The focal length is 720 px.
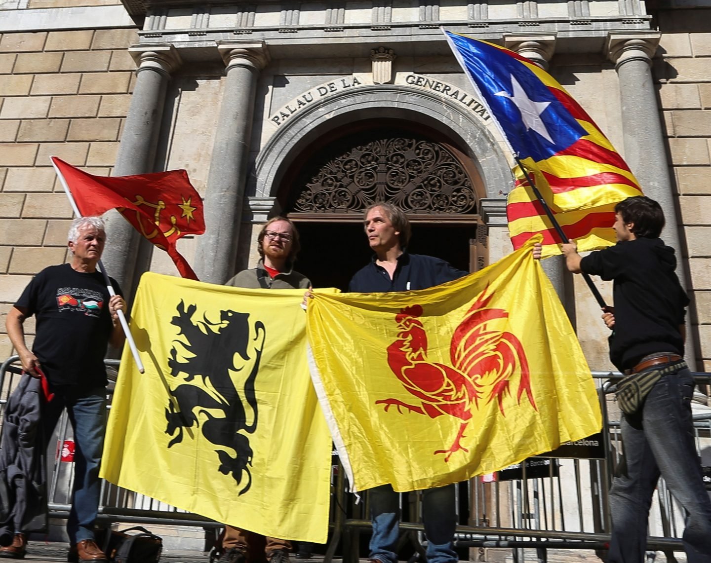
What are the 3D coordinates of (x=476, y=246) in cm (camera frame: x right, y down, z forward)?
(154, -45, 922)

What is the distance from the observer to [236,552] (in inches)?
173

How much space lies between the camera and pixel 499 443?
14.2 feet

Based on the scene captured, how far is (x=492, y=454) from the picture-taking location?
4312mm

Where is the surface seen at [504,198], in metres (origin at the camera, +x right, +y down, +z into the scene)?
(1.85, -1.03, 8.93)

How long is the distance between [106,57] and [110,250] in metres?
3.47

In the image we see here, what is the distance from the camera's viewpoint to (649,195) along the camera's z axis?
849 centimetres

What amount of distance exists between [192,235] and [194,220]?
2.84 meters

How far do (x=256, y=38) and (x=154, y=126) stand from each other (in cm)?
184

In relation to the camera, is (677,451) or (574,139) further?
(574,139)

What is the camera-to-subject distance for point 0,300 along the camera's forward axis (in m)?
9.70

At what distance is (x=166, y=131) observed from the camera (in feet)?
32.8

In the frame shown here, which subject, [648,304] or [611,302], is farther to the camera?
[611,302]

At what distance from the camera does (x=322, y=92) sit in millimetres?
9906

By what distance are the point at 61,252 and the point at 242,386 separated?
600 centimetres

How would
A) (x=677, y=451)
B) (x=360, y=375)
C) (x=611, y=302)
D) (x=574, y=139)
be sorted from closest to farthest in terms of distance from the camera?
(x=677, y=451) < (x=360, y=375) < (x=574, y=139) < (x=611, y=302)

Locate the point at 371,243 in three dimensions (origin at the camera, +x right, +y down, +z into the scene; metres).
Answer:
(0.11, -0.26, 4.82)

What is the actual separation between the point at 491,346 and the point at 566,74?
619 centimetres

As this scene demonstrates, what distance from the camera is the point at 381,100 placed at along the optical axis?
966 centimetres

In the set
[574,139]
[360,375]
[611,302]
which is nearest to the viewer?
[360,375]

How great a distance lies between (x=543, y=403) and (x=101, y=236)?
10.6ft

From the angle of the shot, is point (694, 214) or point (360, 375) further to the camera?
point (694, 214)

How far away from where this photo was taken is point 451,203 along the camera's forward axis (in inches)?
374
